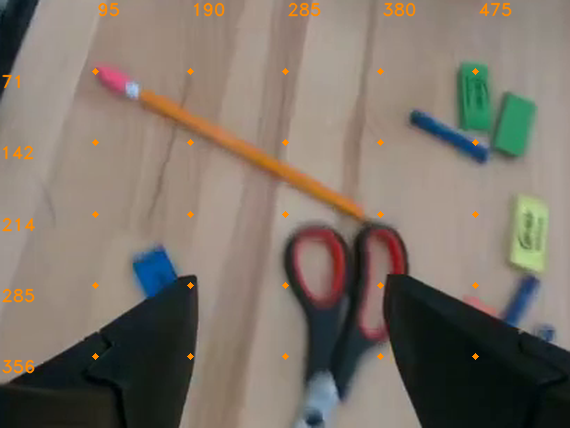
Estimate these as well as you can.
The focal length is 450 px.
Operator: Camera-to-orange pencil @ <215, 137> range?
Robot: 28.0 centimetres
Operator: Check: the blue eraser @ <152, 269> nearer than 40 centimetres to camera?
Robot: yes
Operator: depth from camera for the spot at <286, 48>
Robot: 31.2 centimetres
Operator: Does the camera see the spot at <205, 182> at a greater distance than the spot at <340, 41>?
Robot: no
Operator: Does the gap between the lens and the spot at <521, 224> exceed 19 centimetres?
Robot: yes
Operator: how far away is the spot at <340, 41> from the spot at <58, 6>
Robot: 19.6 centimetres
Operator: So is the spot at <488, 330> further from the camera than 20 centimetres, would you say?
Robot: no
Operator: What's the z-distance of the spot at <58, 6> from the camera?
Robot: 29.5 centimetres
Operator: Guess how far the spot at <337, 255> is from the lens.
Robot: 27.0 centimetres
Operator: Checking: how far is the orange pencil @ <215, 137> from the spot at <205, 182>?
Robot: 2.9 centimetres
